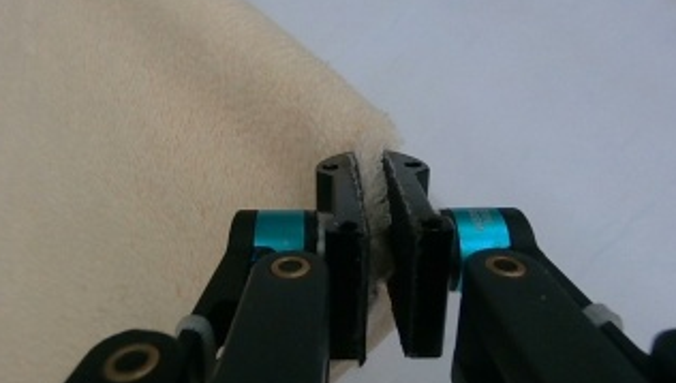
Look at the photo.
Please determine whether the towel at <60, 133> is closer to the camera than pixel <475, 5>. yep
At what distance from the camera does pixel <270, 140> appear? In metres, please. I'd say 0.154 m.
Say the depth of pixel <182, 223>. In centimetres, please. Its depth is about 17.3 cm.
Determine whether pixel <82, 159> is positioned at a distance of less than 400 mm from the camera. yep
